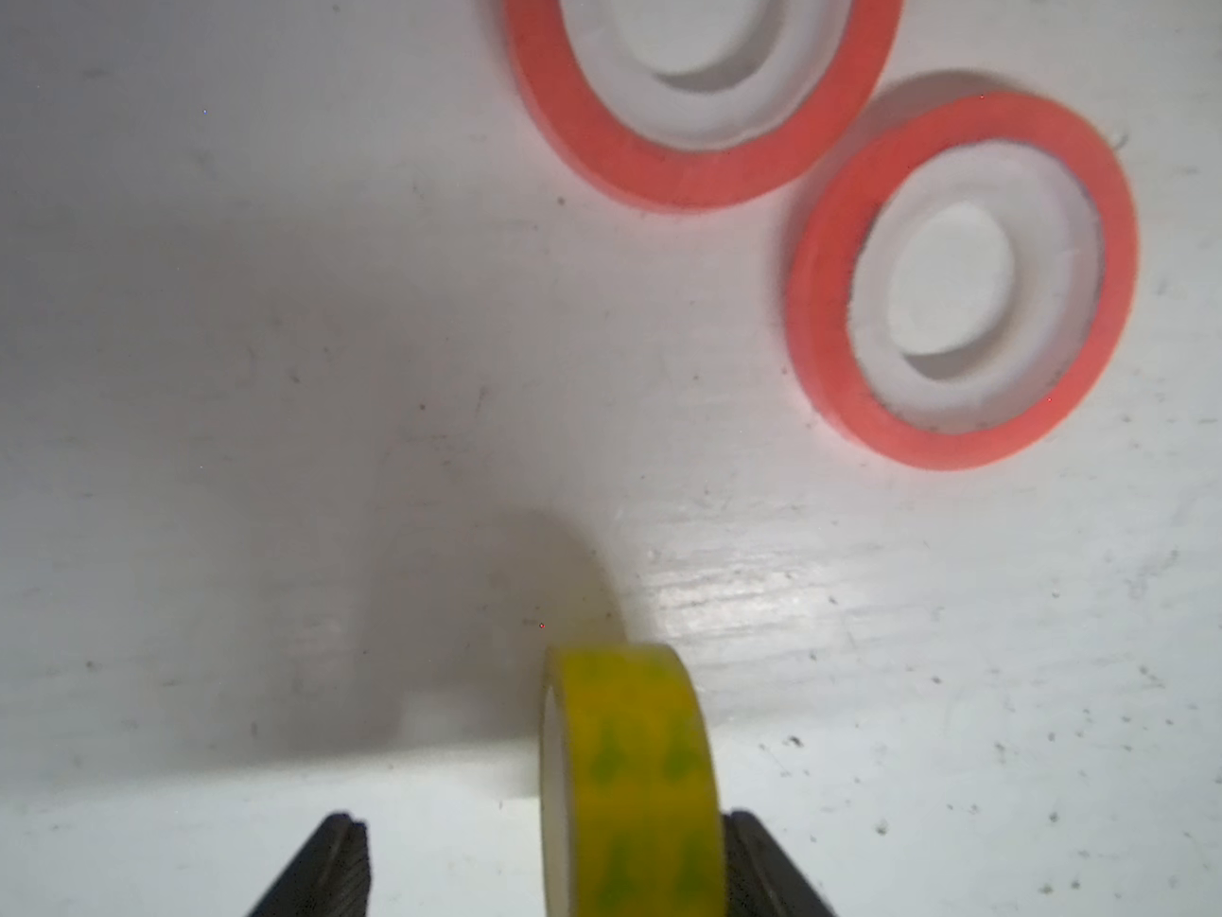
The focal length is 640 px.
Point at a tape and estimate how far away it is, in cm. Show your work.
Pixel: (1003, 151)
Opposite edges: (819, 203), (1113, 350)
Size in the image = sqrt((1113 - 819)^2 + (350 - 203)^2) = 329 px
Physical size: about 5.2 cm
Distance from the camera = focal length * physical size / size in the image = 640 * 5.2 / 329 = 10.1 cm
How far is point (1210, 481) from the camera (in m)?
0.113
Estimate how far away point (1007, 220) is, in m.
0.097
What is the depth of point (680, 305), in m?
0.099
